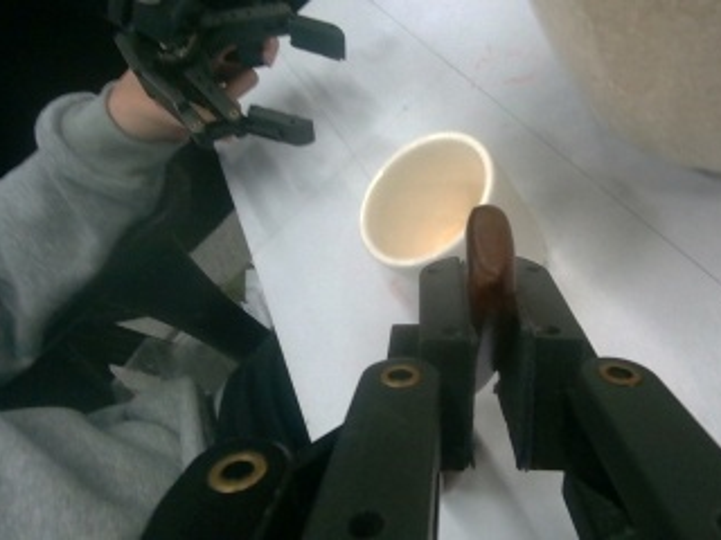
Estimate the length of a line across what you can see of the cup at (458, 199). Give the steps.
Physical size ≈ 6.7 cm
Edges: (361, 207), (519, 195)
Size in pixels = √((519 − 361)² + (207 − 195)²) = 158 px
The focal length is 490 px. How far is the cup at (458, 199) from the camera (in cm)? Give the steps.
Depth = focal length × physical size / size in pixels = 490 × 6.7 / 158 = 20.8 cm
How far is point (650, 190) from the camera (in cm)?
22.3
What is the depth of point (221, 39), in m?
0.322
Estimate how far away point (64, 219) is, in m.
0.404
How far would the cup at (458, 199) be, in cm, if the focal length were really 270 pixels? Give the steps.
Depth = focal length × physical size / size in pixels = 270 × 6.7 / 158 = 11.4 cm
